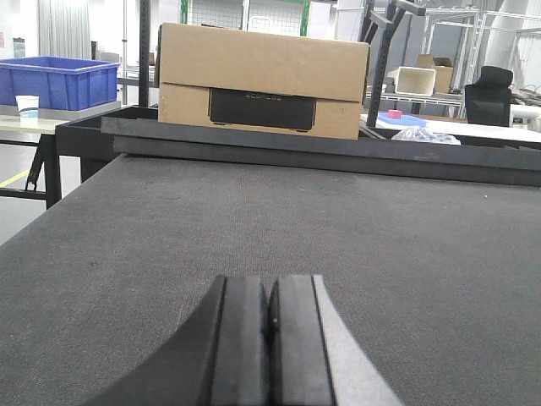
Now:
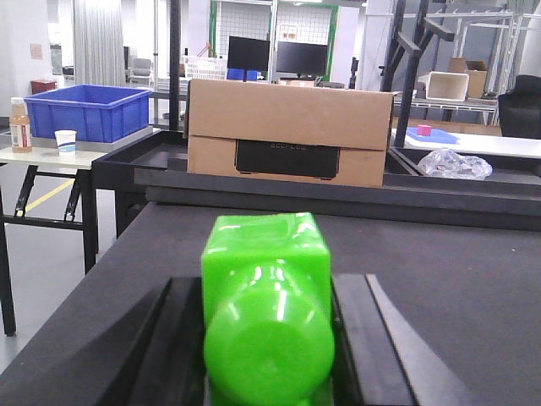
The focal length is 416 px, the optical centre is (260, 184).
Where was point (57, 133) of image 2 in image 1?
[18, 97]
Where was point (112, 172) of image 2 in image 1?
[77, 137]
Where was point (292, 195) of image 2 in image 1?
[268, 147]
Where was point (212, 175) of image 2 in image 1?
[184, 124]
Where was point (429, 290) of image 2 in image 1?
[407, 222]
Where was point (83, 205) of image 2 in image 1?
[46, 174]
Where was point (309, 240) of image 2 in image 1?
moved
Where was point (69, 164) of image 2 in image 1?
[32, 128]
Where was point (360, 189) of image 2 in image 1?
[336, 140]
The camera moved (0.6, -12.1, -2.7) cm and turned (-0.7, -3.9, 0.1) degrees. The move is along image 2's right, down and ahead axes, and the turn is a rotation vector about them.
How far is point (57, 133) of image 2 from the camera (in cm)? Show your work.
Same point in image 1: (18, 97)
Lens distortion: small
With the camera's turn undone = (18, 97) rotated by (0.7, 3.9, -0.1) degrees = (54, 95)
Shift in y = 95 - 133 = -38 px
Pixels from centre = 95 - 184 = -89 px
Depth = (focal length × move down - pixels from centre × move ahead) / shift = (416 × (-12.1) - (-89) × (-2.7)) / (-38) = (-5033.6 - 240.3) / (-38) = -5273.9 / (-38) = 138.8 cm
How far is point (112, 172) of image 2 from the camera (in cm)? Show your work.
Same point in image 1: (77, 137)
Lens distortion: small
With the camera's turn undone = (77, 137) rotated by (0.7, 3.9, -0.1) degrees = (110, 133)
Shift in y = 133 - 172 = -39 px
Pixels from centre = 133 - 184 = -51 px
Depth = (focal length × move down - pixels from centre × move ahead) / shift = (416 × (-12.1) - (-51) × (-2.7)) / (-39) = (-5033.6 - 137.7) / (-39) = -5171.3 / (-39) = 132.6 cm
